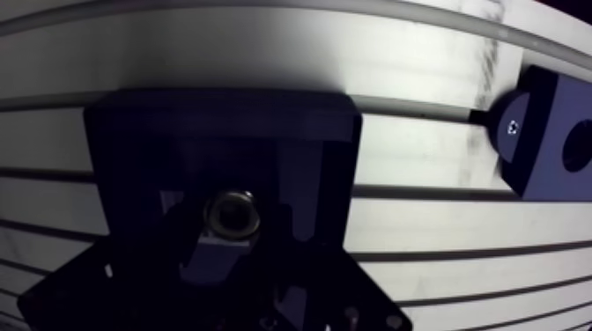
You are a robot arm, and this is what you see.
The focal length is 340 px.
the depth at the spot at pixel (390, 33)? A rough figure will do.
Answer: Approx. 15 cm.
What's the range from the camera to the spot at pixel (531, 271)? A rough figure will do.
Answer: Approx. 23 cm.
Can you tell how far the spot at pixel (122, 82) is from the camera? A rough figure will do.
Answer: Approx. 16 cm.
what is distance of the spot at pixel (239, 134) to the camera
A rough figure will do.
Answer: Approx. 14 cm.
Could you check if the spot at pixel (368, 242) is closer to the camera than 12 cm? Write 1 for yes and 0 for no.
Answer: 0
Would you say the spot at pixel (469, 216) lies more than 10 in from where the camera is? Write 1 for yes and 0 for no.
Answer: 0
